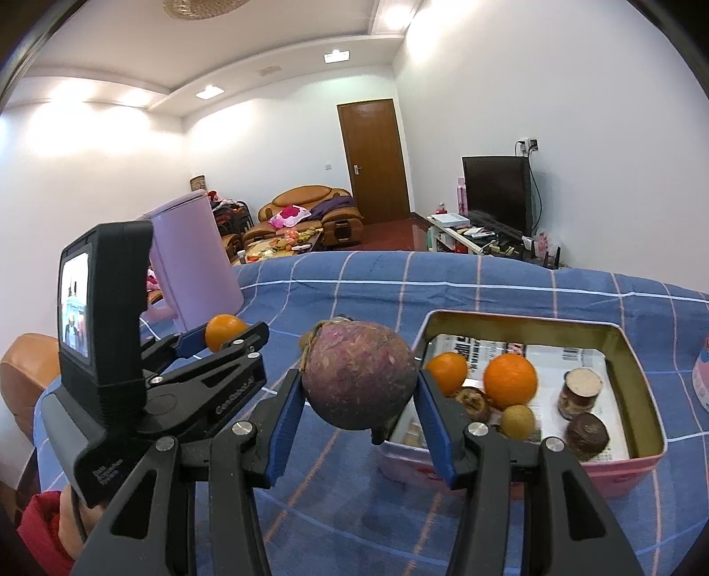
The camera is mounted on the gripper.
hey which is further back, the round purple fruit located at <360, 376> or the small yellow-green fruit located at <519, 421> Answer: The small yellow-green fruit.
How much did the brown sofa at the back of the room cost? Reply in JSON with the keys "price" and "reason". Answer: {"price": null, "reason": "The photo doesn't show what the sofa cost."}
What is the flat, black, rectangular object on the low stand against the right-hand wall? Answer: A television
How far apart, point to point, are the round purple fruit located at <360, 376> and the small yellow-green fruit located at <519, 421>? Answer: 0.14 metres.
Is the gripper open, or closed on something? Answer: Closed on a round purple object
